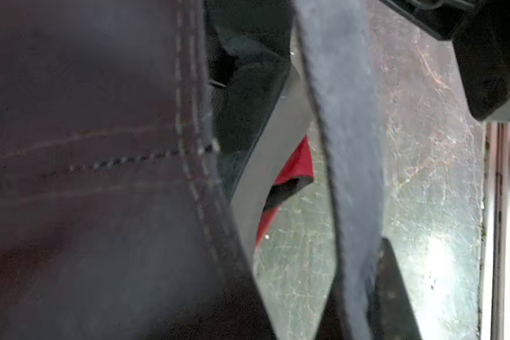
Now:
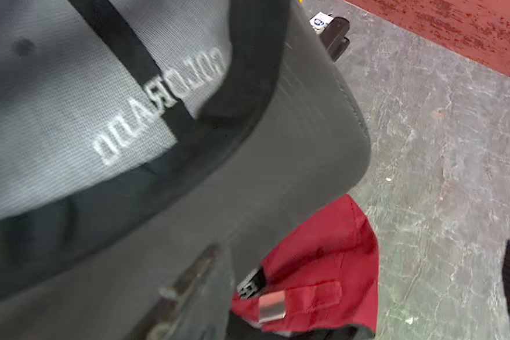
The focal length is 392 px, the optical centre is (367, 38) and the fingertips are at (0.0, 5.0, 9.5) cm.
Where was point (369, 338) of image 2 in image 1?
[309, 183]
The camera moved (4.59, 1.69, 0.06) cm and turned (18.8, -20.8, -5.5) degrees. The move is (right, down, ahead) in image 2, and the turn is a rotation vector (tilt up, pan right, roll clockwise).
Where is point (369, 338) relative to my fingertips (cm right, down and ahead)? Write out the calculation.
In image 1: (309, 183)
Lens distortion: small
With the camera's turn undone = (309, 183) rotated by (-18.8, 20.8, 5.5) degrees = (433, 358)
Shift in x = 433 − 369 = 64 px
Pixels from centre = 433 − 367 = 66 px
Depth = (focal length × move right − pixels from centre × move ahead) ÷ shift = (392 × 4.59 − 66 × 0.06) ÷ 64 = (1799.28 − 3.96) ÷ 64 = 1795.32 ÷ 64 = 28.1 cm
Right of the camera ≈ 0.2 cm
Down from the camera ≈ 20.2 cm
Offset = (right, down, depth) − fingertips = (0.2, 20.2, 28.1) − (0.0, 5.0, 9.5) = (0.2, 15.2, 18.6) cm
Between the fingers? no
